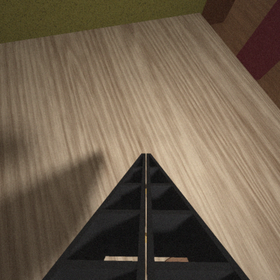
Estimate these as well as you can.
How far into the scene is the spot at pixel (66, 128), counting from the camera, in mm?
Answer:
362 mm
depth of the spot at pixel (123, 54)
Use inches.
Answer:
18.5 in
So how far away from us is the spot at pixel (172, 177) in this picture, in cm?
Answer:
33.5 cm
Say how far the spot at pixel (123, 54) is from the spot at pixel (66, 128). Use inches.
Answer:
11.5 in
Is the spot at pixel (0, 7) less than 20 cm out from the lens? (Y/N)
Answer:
N
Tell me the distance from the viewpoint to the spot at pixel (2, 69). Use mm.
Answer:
415 mm
